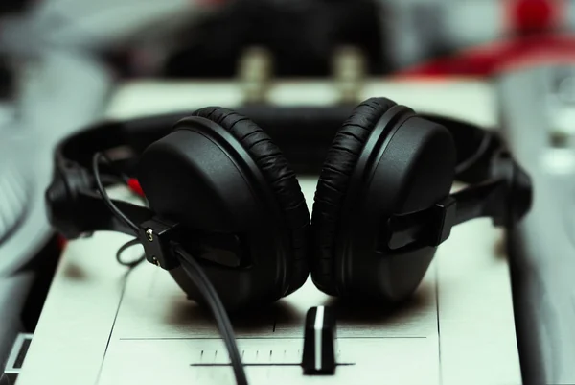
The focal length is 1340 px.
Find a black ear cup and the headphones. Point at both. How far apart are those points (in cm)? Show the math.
Black ear cup: at (338, 186), depth ≈ 47.2 cm
Headphones: at (268, 205), depth ≈ 47.3 cm
Offset across the image ≈ 2.6 cm
Depth offset = 47.3 - 47.2 = 0.1 cm
Distance = √(offset across the image² + depth offset²) = √(2.6² + 0.1²) = 2.6 cm
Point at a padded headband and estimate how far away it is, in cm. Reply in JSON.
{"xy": [286, 132], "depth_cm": 62.4}
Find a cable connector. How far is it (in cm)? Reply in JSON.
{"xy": [159, 242], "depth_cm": 48.9}
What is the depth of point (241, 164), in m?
0.47
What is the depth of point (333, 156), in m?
0.47
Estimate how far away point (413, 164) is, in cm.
47.9
